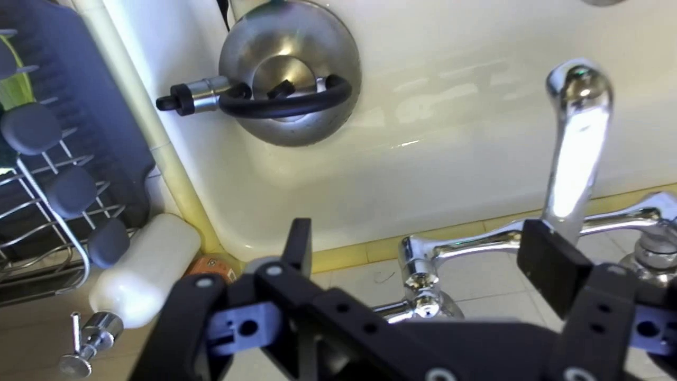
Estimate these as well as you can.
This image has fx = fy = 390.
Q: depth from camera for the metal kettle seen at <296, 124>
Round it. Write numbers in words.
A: forty-eight centimetres
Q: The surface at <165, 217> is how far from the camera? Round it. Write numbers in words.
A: forty-eight centimetres
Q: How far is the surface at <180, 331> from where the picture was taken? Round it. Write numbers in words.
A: nine centimetres
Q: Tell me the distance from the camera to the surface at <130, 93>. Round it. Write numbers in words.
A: forty-three centimetres
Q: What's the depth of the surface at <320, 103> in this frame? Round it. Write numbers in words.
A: thirty-seven centimetres
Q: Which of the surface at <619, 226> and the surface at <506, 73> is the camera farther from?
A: the surface at <506, 73>
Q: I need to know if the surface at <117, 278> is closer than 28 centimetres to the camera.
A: no
